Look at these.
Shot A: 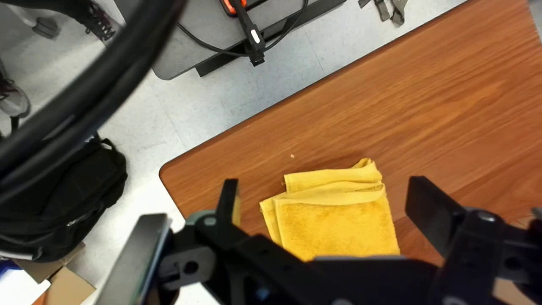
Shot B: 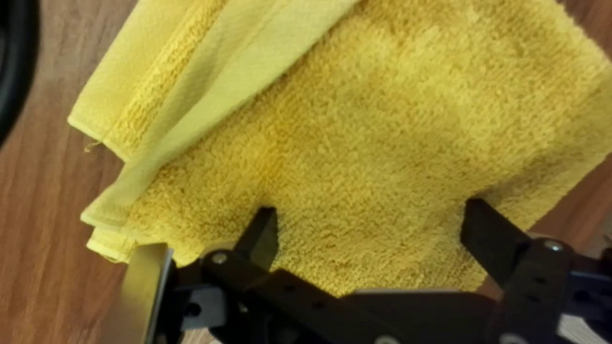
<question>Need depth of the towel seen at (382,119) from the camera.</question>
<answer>0.138 metres.</answer>
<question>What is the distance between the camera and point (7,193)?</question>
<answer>0.159 metres.</answer>
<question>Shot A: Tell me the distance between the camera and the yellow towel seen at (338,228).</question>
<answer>0.483 metres.</answer>
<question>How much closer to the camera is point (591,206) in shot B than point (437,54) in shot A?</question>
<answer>0.287 metres.</answer>
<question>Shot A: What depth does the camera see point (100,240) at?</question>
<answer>1.193 metres.</answer>
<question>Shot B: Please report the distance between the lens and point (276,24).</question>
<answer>0.122 metres.</answer>
